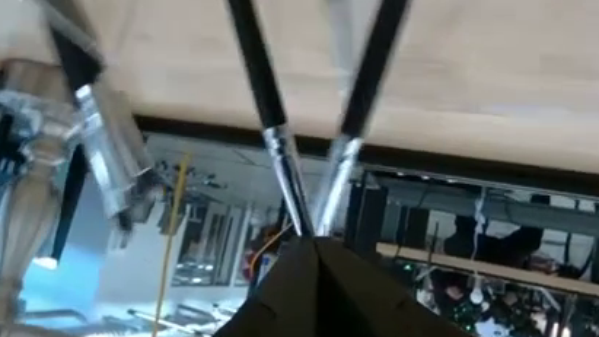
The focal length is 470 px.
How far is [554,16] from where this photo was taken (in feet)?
0.674

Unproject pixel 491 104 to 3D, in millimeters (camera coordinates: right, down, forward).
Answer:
(122, -41, 312)

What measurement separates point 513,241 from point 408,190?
2.143 feet

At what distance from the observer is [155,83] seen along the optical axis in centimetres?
41.4

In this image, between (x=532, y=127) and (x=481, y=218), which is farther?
(x=481, y=218)

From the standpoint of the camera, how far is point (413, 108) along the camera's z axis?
346 millimetres

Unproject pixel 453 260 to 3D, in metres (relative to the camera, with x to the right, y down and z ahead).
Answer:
(0.794, 0.477, 2.508)

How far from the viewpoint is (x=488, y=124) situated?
349 mm

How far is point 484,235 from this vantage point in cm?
266.8

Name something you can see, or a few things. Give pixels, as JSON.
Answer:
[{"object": "dark handle", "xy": [236, 22]}]

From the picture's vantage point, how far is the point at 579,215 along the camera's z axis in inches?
93.47

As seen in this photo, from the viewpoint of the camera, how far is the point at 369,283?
3.14 inches

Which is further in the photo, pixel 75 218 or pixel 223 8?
pixel 75 218

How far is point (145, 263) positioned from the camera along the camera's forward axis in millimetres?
6287

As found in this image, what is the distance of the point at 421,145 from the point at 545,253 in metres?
2.534

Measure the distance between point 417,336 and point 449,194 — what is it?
2574 mm

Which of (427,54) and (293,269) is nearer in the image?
(293,269)

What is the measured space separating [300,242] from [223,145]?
1.428 feet
